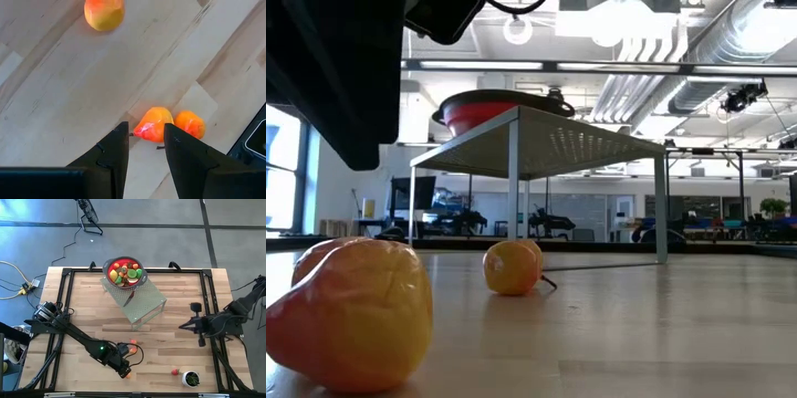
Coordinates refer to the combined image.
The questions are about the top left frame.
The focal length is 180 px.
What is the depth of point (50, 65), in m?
0.146
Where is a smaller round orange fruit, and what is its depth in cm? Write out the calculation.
Position in the image: (189, 124)
Opposite edges: (177, 114), (204, 131)
Size in the image = sqrt((204 - 177)**2 + (131 - 114)**2) = 32 px
Real size ~ 2.9 cm
Depth = focal length * real size / size in the image = 180 * 2.9 / 32 = 16.3 cm
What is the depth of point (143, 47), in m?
0.165
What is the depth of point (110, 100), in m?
0.164
